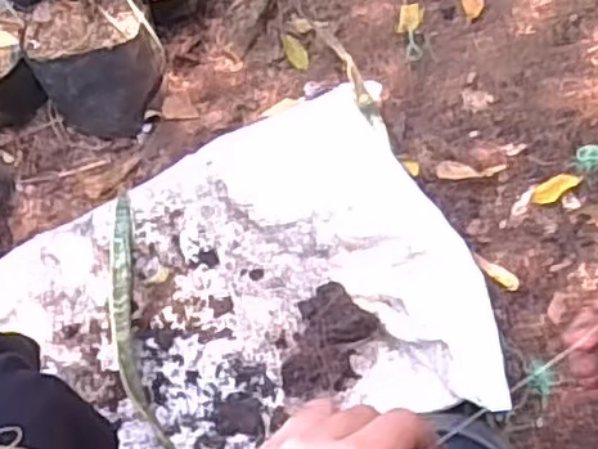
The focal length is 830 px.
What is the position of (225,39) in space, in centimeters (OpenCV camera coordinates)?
(-7.6, -18.8, 82.7)

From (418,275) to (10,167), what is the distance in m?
0.421

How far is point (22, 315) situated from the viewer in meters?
0.771

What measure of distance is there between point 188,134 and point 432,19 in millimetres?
267

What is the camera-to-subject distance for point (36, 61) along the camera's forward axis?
74.7cm

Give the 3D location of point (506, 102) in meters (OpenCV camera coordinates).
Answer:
(0.192, -0.116, 0.793)

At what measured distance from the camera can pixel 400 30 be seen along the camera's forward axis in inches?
32.25

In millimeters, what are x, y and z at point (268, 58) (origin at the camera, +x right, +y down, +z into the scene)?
(-34, -171, 842)

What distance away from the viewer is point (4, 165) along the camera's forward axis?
0.801 meters

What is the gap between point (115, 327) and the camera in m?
0.768

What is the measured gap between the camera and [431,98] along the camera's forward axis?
82.0cm

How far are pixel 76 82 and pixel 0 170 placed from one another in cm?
12.0

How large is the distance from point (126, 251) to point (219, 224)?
0.095 m

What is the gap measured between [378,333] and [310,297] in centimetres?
7.3

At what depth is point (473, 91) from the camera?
0.806 metres

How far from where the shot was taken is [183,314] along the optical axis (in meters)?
0.812

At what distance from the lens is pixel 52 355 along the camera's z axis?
0.770m

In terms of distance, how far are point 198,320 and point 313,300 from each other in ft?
0.379
